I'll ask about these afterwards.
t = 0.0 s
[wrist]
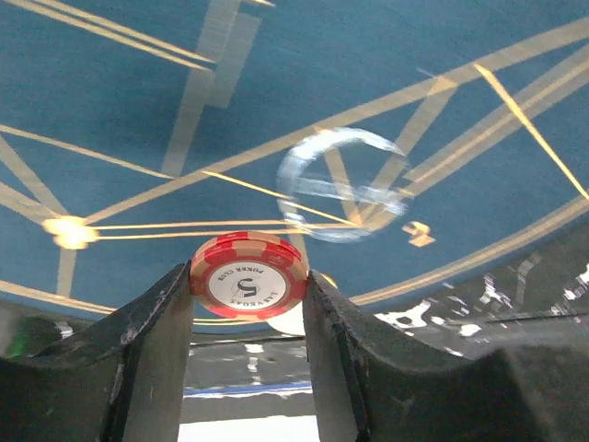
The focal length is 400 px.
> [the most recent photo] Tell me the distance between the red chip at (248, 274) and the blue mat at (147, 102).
In the real scene, the red chip at (248, 274) and the blue mat at (147, 102) are separated by 0.096 m, point to point.
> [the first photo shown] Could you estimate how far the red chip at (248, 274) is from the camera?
The distance from the camera to the red chip at (248, 274) is 0.130 m.
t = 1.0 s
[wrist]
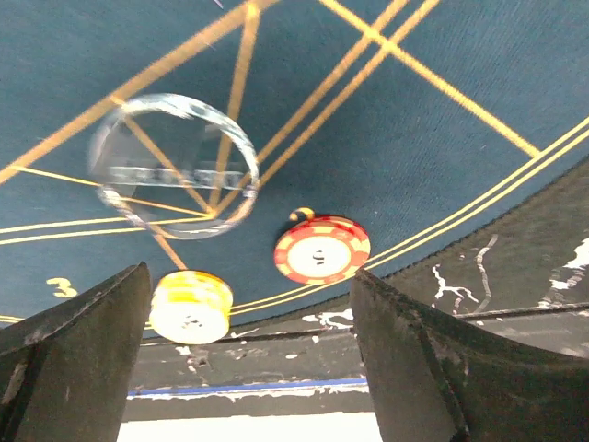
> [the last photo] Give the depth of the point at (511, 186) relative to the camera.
The camera is separated from the point at (511, 186) by 0.168 m.
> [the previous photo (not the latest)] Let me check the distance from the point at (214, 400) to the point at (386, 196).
The vector from the point at (214, 400) to the point at (386, 196) has a length of 0.252 m.
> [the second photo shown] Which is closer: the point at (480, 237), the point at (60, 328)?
For the point at (480, 237) versus the point at (60, 328), closer to the camera is the point at (60, 328).
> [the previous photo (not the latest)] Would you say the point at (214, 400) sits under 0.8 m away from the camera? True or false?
True.
